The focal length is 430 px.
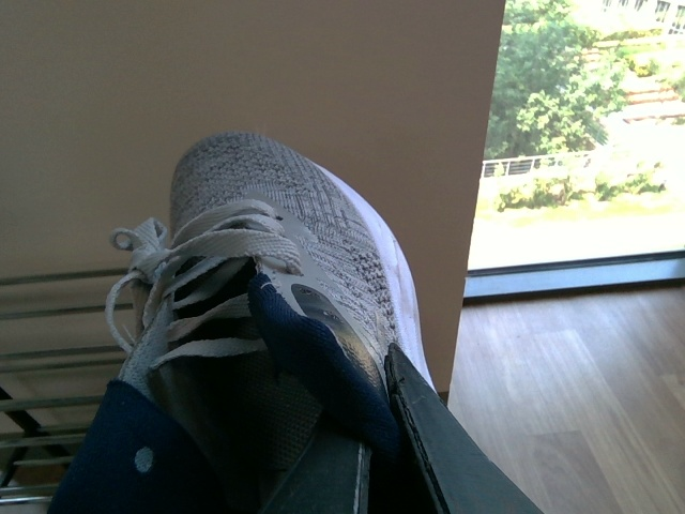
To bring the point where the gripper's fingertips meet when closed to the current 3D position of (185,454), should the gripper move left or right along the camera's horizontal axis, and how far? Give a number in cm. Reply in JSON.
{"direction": "left", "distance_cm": 4.5}

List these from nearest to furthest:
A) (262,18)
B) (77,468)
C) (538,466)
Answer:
(77,468)
(262,18)
(538,466)

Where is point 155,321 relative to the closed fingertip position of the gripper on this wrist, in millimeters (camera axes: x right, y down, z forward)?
(-60, -6, 19)

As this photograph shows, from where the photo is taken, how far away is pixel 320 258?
0.125 meters

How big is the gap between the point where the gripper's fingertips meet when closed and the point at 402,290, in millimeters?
49

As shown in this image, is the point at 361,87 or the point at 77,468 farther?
the point at 361,87

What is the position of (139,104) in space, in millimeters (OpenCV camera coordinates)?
(-180, -140, 376)

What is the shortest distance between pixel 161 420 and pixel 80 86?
37.2 cm

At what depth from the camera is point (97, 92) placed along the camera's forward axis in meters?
0.368

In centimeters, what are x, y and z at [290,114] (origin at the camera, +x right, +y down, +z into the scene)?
(-4.8, -13.6, 39.2)

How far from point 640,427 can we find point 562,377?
175mm

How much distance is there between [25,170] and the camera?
0.405m

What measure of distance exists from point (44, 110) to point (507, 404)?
95.8cm

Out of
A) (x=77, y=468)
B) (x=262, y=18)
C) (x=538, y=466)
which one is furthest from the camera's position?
(x=538, y=466)

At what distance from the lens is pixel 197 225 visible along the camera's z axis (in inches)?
5.35

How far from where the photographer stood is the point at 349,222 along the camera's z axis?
0.146 m

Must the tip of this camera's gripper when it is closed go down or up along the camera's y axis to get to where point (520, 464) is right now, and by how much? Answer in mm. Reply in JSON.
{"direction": "down", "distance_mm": 364}

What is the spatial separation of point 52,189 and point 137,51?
0.169m

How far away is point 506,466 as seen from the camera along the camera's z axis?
80.5cm

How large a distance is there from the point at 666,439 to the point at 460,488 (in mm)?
1046

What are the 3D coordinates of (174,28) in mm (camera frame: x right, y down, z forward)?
(-136, -189, 343)

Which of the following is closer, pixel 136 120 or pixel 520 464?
pixel 136 120

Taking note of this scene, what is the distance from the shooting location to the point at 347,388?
7.2 cm

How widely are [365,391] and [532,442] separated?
92.9 cm

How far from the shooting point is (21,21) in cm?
33.3

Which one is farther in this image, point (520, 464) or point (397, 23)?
point (520, 464)

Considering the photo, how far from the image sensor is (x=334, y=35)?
35.5 cm
